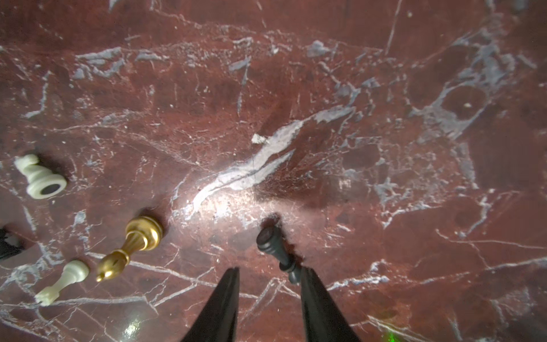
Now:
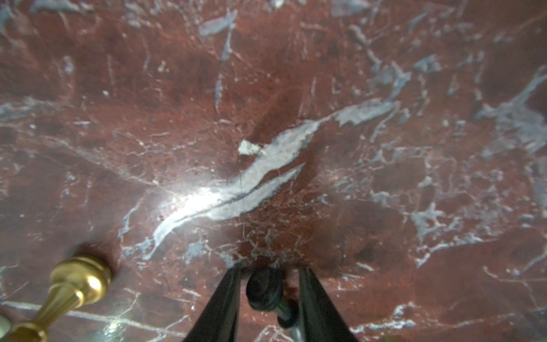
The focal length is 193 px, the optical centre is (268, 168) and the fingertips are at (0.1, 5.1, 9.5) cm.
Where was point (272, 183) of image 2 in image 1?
[274, 163]
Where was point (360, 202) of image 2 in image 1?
[335, 177]
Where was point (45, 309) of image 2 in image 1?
[127, 245]
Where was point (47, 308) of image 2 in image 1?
[127, 245]
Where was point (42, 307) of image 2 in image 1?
[124, 244]
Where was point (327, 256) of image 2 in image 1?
[315, 218]
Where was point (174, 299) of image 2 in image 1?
[205, 252]
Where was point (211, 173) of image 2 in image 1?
[234, 156]
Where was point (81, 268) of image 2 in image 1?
[146, 223]
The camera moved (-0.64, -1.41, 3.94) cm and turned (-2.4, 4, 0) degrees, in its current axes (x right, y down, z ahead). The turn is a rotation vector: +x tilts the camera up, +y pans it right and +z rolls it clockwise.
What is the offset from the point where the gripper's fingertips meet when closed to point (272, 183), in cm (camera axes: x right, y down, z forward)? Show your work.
In image 1: (274, 163)
Lens distortion: small
Corrected for the turn = (274, 163) rotated by (2.4, -4, 0) degrees = (261, 155)
Parallax in y = 155 - 183 = -28 px
Pixels from centre = 155 - 168 = -13 px
Depth = (focal length × move down - pixels from centre × move ahead) / parallax = (193 × (-1.41) - (-13) × 3.94) / (-28) = (-272.13 - (-51.22)) / (-28) = -220.91 / (-28) = 7.9 cm
Right of the camera = (x - centre x) × depth / focal length = (272 - 268) × 7.9 / 193 = 0.2 cm
Down from the camera = (y - centre y) × depth / focal length = (183 - 168) × 7.9 / 193 = 0.6 cm
Offset = (right, down, depth) - fingertips = (0.2, 0.6, 7.9) - (0.1, 5.1, 9.5) = (0.1, -4.5, -1.6) cm
Between the fingers? no
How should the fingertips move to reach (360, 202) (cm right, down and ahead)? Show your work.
In image 1: (335, 177)
Lens distortion: small
Corrected for the turn = (335, 177) rotated by (2.4, -4, 0) degrees = (320, 169)
Parallax in x = 320 - 360 = -40 px
Pixels from centre = 320 - 268 = 52 px
Depth = (focal length × move right - pixels from centre × move ahead) / parallax = (193 × (-0.64) - 52 × 3.94) / (-40) = (-123.52 - 204.88) / (-40) = -328.4 / (-40) = 8.2 cm
Right of the camera = (x - centre x) × depth / focal length = (360 - 268) × 8.2 / 193 = 3.9 cm
Down from the camera = (y - centre y) × depth / focal length = (202 - 168) × 8.2 / 193 = 1.4 cm
Offset = (right, down, depth) - fingertips = (3.9, 1.4, 8.2) - (0.1, 5.1, 9.5) = (3.8, -3.7, -1.3) cm
Between the fingers? no
